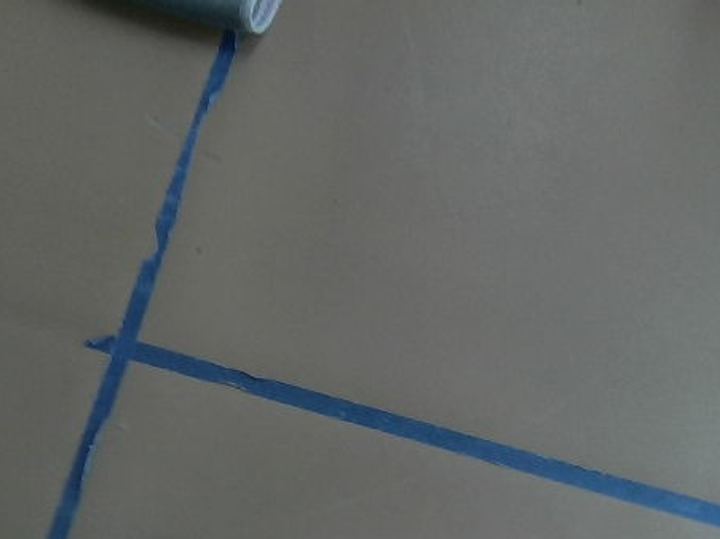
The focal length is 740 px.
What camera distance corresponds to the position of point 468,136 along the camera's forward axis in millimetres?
391

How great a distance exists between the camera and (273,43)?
0.407 metres

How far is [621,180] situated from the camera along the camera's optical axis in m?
0.383

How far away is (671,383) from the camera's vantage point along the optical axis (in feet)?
1.172

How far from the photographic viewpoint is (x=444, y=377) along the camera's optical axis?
36.1cm

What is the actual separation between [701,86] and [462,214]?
144 millimetres

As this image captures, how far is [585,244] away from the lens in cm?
37.5

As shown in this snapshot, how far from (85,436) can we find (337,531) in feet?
0.433

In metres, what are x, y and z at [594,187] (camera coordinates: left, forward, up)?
(-0.120, 0.383, 0.042)

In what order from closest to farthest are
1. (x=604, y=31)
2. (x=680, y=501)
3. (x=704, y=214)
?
(x=680, y=501) → (x=704, y=214) → (x=604, y=31)

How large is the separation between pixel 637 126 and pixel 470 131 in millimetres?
87

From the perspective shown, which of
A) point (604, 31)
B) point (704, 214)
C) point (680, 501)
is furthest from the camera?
point (604, 31)

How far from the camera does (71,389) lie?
1.192 feet

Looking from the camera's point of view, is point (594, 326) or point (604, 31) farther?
point (604, 31)

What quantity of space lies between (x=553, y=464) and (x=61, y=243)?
0.271 meters

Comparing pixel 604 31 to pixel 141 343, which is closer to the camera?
pixel 141 343

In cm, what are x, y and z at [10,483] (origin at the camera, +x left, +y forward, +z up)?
(17.0, 35.2, -10.4)

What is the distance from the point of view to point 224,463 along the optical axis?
0.353 m

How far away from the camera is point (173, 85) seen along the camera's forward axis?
40.2 centimetres

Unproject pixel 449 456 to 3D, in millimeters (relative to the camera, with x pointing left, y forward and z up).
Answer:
(-43, 351, -90)

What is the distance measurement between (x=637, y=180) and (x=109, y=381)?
286mm

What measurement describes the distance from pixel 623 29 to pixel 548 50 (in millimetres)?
42

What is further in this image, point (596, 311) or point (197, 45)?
point (197, 45)
